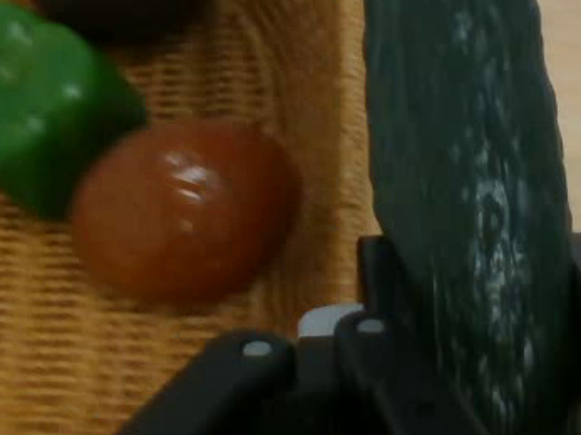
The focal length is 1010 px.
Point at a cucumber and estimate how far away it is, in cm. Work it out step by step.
Position in the image: (464, 127)
Edge pixels: (368, 119), (553, 98)
Apparent span = sqrt((553 - 368)^2 + (119 - 98)^2) = 186 px
Actual span: about 3.2 cm
Distance = focal length * actual span / apparent span = 1010 * 3.2 / 186 = 17.4 cm
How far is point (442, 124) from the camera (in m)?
0.17
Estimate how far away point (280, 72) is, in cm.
40.6
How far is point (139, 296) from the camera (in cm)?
34.0
